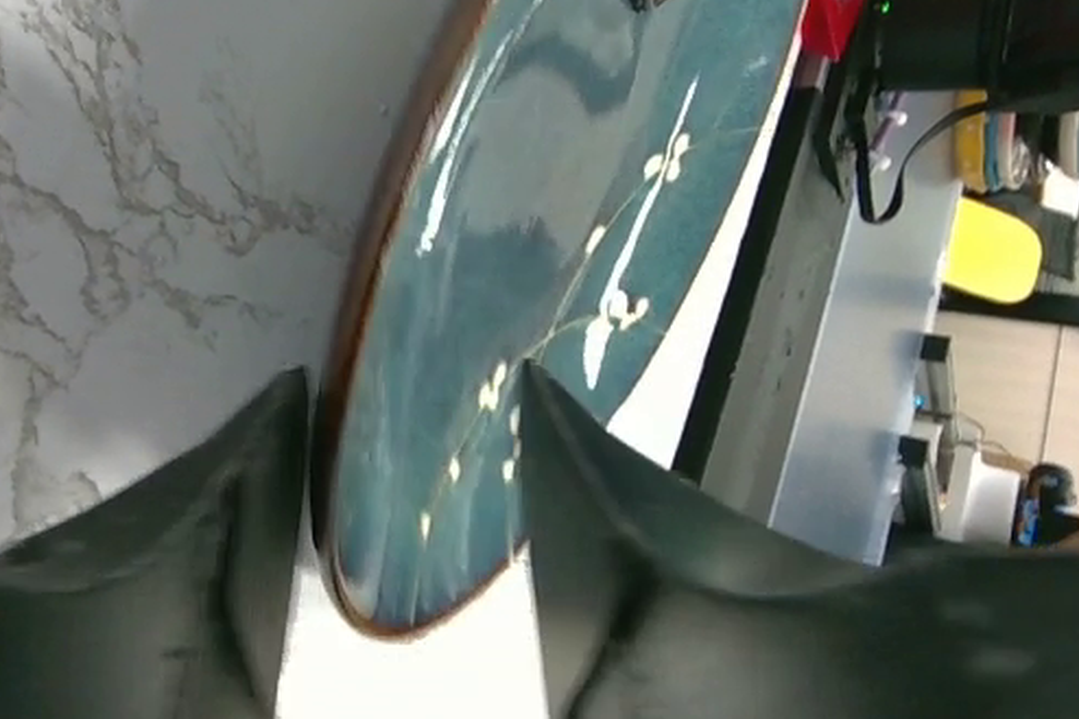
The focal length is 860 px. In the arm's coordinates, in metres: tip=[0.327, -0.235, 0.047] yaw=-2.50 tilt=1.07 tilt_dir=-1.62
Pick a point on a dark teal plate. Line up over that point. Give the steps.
Dark teal plate: at (566, 162)
Going straight down, the gripper lands at: (271, 356)
Error right in the image: about 0.087 m
Error up in the image: about 0.038 m
Image right, in the arm's axes = (cos(yaw), sin(yaw)) = (cos(-2.50), sin(-2.50)) = (-0.801, -0.598)
Image up, in the arm's axes = (-sin(yaw), cos(yaw)) = (0.598, -0.801)
Move = error right * image right + error up * image up = 0.087 * (-0.801, -0.598) + 0.038 * (0.598, -0.801) = (-0.047, -0.082) m
Goal = tip + move = (0.327, -0.235) + (-0.047, -0.082) = (0.280, -0.317) m
Distance to move = sqrt((-0.047)^2 + (-0.082)^2) = 0.095 m
Lined up before moving (within 0.02 m)? 0.095 >= 0.02, so no
